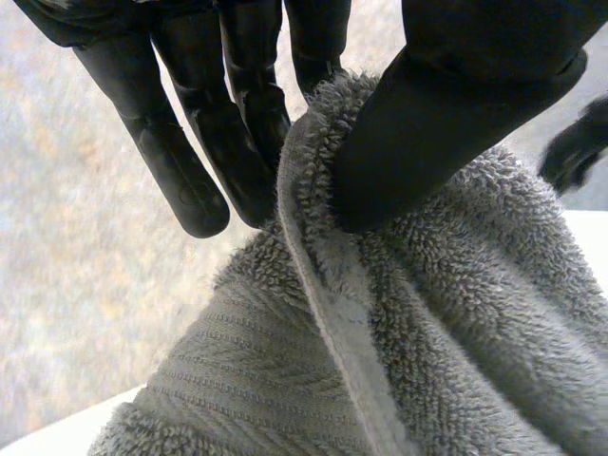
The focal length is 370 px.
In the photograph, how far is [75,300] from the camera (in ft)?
2.00

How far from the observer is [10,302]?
22.86 inches

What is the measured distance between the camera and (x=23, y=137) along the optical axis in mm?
564

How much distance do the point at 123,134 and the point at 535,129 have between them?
34.77 inches

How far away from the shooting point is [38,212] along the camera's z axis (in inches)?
22.84

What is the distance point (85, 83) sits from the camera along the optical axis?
1.910ft

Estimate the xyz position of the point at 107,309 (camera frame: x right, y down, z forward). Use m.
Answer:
(-0.332, 0.132, 0.625)

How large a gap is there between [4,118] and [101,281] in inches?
11.19

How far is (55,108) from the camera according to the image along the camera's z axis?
1.880 ft

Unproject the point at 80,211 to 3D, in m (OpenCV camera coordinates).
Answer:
(-0.363, -0.032, 0.598)

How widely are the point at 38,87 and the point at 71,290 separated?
319 mm

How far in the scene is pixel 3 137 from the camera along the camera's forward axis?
1.826ft

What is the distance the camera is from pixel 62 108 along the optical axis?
0.58m

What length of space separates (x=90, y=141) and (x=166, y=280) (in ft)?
0.85

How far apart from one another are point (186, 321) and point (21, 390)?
0.27 metres

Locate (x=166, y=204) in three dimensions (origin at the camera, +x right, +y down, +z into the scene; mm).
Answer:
(-237, -45, 638)

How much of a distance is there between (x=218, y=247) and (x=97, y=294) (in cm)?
21.2

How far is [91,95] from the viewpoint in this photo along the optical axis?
1.925ft
